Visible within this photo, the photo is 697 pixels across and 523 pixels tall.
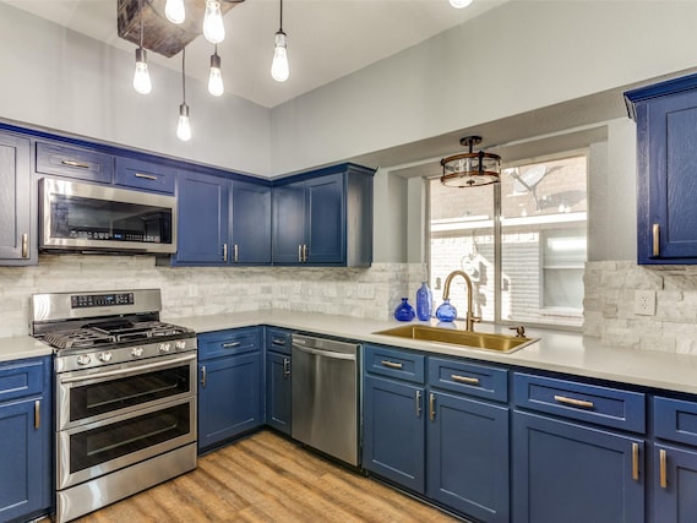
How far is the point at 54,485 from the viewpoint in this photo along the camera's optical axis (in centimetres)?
206

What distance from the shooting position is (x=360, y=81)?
2.92 meters

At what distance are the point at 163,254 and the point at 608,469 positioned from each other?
9.65 feet

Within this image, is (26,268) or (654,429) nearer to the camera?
(654,429)

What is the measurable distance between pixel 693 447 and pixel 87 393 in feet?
9.21

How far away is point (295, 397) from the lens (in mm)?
2906

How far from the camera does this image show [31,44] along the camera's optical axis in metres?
2.27

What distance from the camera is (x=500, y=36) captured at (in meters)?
2.19

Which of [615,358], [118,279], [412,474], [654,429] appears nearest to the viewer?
[654,429]

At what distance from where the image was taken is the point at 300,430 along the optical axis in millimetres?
2862

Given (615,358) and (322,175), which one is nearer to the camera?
(615,358)

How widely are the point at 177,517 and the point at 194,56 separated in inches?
114

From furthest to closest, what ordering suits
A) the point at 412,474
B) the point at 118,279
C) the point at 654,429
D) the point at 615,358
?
the point at 118,279, the point at 412,474, the point at 615,358, the point at 654,429

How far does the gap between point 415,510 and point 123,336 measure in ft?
6.44

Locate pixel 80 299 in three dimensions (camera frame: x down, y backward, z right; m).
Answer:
(0.25, -2.62, -1.80)

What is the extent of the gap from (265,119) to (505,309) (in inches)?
104

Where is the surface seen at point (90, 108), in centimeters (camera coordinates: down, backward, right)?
(-98, -250, -166)

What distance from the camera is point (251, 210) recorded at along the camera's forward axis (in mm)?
3497

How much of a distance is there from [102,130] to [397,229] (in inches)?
88.1

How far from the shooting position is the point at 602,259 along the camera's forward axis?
7.88 ft

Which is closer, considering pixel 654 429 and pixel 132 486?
pixel 654 429

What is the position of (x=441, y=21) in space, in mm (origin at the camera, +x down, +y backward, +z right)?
(-1418, -2338, 548)

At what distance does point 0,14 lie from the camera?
2.16m
